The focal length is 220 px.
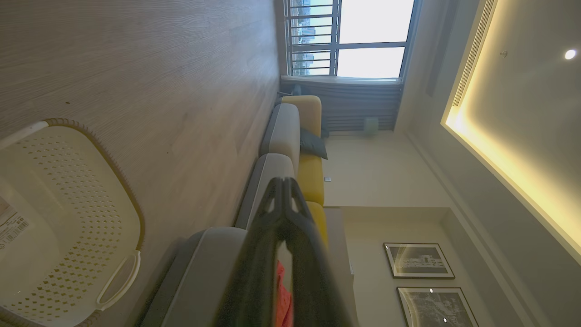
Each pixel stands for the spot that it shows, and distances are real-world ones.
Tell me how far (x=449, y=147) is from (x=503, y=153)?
0.78 metres

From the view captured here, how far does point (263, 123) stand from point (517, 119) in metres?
3.05

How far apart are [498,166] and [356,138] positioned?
7.148ft

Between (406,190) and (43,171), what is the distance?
3575 millimetres

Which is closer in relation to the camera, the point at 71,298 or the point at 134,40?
the point at 71,298

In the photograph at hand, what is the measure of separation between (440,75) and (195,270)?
456.3cm

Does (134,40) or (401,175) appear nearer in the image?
(134,40)

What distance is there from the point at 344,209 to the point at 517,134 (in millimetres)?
2269

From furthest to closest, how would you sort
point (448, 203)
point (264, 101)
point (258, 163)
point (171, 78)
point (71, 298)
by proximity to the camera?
point (448, 203) > point (264, 101) > point (258, 163) > point (171, 78) > point (71, 298)

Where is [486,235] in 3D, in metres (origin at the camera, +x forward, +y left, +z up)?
(2.460, -2.282, -0.916)

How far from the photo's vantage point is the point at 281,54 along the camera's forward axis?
3.75 meters

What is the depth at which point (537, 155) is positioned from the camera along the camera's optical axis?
2325 mm

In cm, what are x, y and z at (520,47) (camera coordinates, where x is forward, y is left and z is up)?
(246.8, -276.0, 129.5)

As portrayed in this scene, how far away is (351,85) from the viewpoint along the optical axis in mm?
4092

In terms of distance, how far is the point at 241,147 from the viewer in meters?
1.67

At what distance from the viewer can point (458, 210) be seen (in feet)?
9.28

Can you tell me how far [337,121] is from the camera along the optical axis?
444.1cm

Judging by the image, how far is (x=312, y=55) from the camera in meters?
4.18

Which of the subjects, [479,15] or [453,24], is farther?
[453,24]

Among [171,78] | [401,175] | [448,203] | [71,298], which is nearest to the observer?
[71,298]

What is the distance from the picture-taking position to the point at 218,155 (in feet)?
4.06

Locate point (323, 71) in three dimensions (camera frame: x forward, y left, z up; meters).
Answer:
(4.379, -0.690, 1.684)

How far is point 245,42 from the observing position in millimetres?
1789
